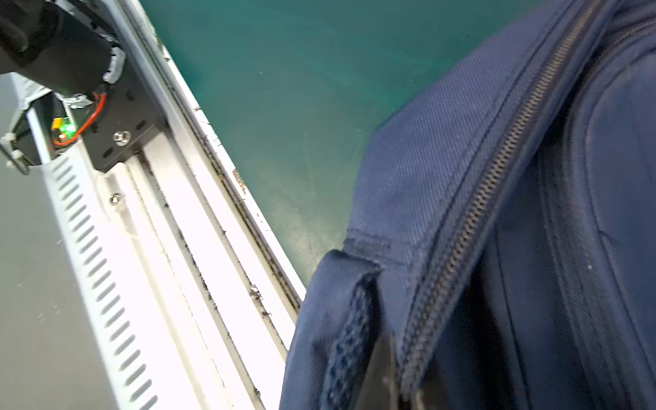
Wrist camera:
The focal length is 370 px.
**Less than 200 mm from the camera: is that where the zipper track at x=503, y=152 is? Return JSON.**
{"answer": true}

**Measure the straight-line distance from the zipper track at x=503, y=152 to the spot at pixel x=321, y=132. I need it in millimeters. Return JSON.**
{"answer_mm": 222}

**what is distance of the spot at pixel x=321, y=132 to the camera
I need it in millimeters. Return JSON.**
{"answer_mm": 303}

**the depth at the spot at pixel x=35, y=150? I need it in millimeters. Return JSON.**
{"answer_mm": 396}

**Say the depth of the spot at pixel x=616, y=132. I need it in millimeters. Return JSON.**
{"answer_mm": 110}

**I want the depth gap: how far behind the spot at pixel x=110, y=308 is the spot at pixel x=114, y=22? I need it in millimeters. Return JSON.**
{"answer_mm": 93}

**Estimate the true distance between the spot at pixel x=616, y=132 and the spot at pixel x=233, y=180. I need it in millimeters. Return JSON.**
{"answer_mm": 274}

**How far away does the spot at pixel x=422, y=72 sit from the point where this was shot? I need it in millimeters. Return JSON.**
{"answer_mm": 283}

